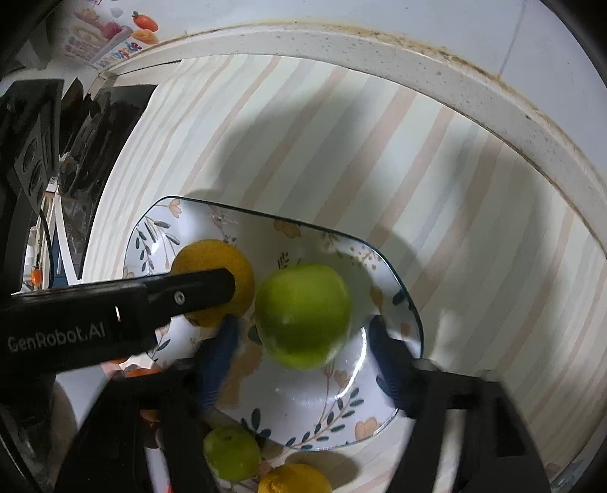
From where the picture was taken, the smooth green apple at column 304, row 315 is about 10.3 cm away.
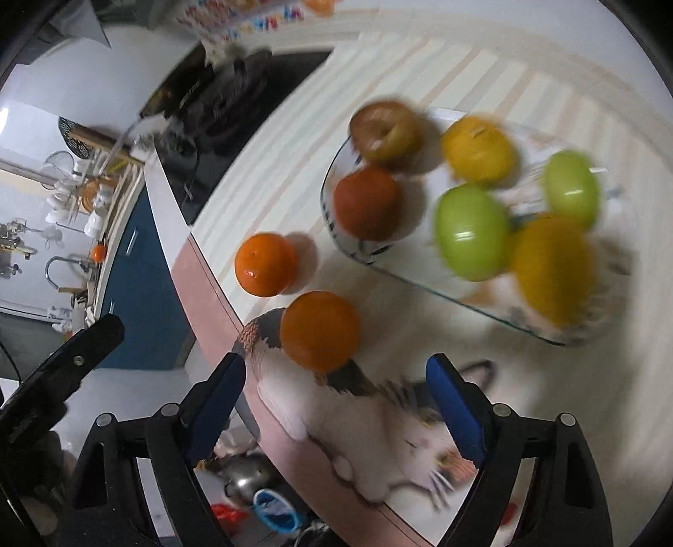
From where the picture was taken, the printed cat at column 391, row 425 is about 19.0 cm away.
